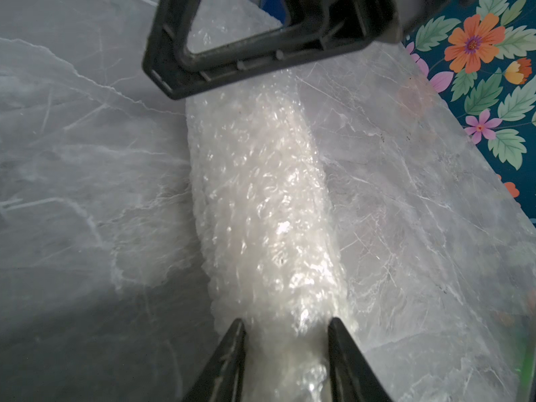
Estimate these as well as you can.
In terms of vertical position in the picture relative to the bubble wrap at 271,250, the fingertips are further down.
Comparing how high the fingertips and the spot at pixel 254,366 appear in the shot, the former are higher.
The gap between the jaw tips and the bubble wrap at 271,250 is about 3 cm.
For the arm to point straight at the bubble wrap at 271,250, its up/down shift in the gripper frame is 3 cm up.
